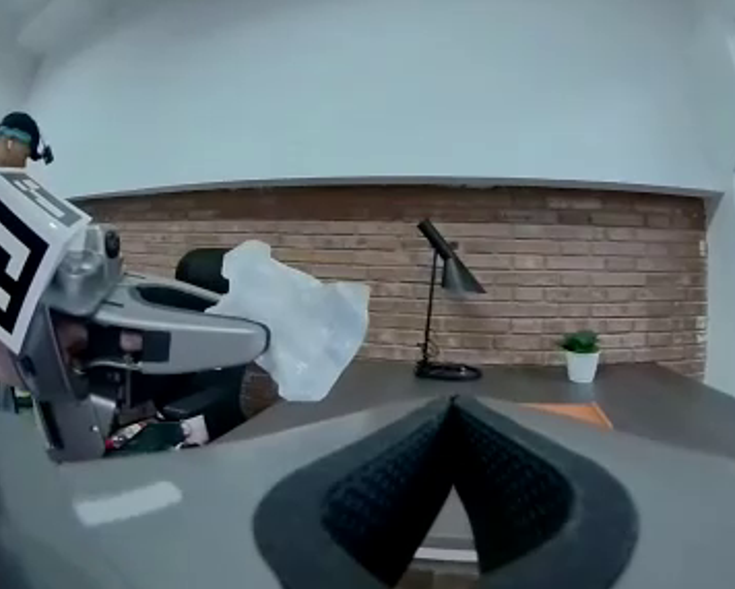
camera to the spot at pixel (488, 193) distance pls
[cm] 108
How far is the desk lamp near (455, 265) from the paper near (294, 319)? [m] 0.83
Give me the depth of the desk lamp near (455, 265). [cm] 98
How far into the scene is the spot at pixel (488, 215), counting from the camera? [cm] 109
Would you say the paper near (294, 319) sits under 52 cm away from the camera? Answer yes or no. yes
